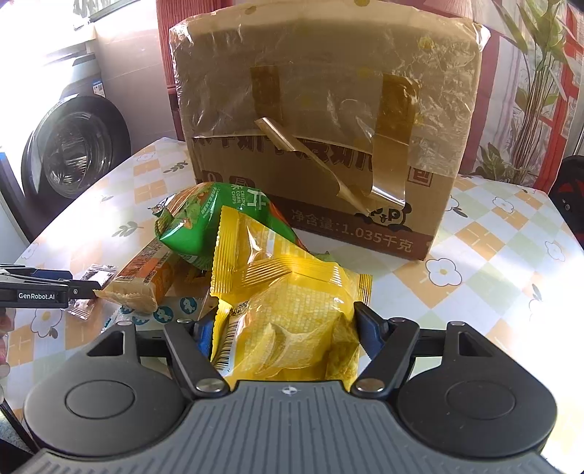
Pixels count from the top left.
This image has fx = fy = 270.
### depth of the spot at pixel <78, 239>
30.5 cm

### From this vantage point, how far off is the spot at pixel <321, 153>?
22.7 cm

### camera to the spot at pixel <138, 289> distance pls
17.4 cm

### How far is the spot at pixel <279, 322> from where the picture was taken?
11.0 cm

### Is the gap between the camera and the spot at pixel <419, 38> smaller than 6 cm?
no

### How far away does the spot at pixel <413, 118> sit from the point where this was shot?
17.1 cm

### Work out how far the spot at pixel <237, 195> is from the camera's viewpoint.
19.5 cm

